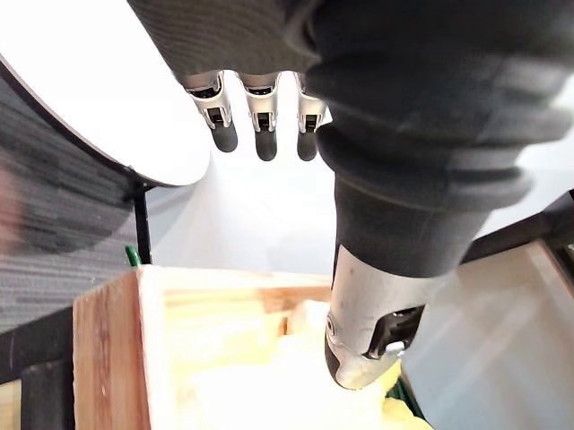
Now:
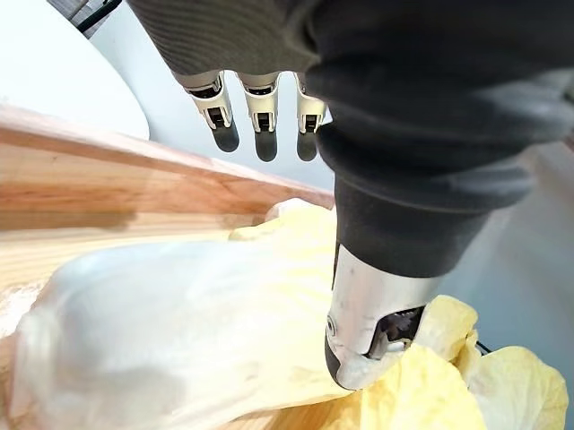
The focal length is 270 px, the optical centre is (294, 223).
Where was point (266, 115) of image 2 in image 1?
on the gripper
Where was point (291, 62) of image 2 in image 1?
on the gripper
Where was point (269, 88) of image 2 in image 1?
on the gripper
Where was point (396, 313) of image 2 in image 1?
on the gripper
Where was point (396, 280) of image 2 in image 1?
on the gripper
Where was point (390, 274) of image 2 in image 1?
on the gripper
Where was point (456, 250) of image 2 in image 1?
on the gripper
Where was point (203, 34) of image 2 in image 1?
on the gripper
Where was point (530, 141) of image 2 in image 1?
on the gripper
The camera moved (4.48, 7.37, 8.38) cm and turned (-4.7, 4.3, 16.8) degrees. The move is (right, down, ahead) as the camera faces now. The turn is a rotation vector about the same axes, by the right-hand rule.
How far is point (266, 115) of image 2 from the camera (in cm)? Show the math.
Same point in image 1: it moves with the camera, so can't triangulate
Estimated depth ~ 16.3 cm
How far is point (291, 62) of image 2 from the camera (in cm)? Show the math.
Same point in image 1: it moves with the camera, so can't triangulate
Estimated depth ~ 7.4 cm
